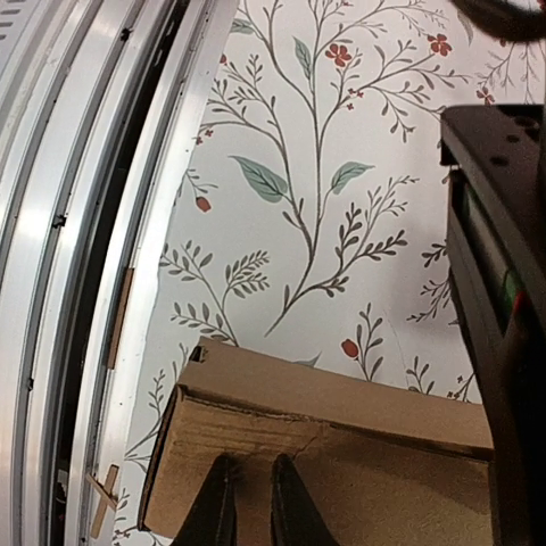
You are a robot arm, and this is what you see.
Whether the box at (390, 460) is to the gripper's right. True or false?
true
